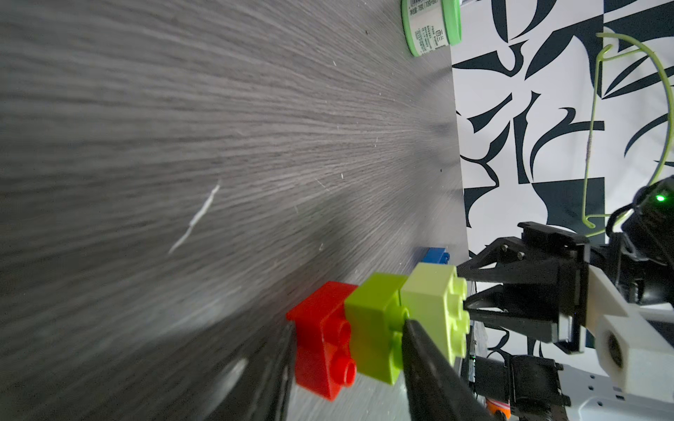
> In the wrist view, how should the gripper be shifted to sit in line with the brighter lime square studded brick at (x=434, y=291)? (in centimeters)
Right 3.6cm and up 1.8cm
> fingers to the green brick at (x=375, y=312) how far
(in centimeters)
About 2.1cm
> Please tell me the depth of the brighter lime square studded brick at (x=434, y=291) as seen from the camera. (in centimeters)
About 9.2cm
